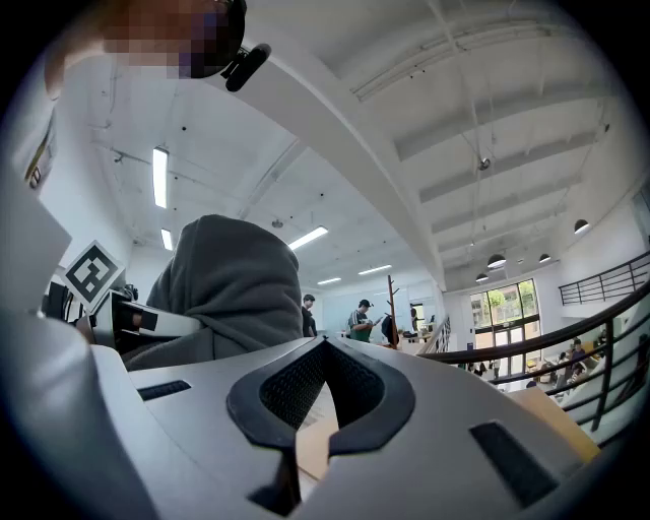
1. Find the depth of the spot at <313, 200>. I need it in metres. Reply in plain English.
The spot at <313, 200> lies at roughly 3.027 m from the camera.
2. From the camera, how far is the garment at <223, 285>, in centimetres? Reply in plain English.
In this image, the depth of the garment at <223, 285> is roughly 17.1 cm.
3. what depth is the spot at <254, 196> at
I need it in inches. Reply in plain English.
The spot at <254, 196> appears at a camera distance of 99.0 in.
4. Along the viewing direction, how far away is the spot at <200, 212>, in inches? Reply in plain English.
Along the camera's viewing axis, the spot at <200, 212> is 107.7 in out.
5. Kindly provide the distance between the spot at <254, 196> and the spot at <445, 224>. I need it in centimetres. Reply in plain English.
The actual distance between the spot at <254, 196> and the spot at <445, 224> is close to 484.9 cm.
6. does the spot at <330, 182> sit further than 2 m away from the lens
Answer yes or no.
Yes.
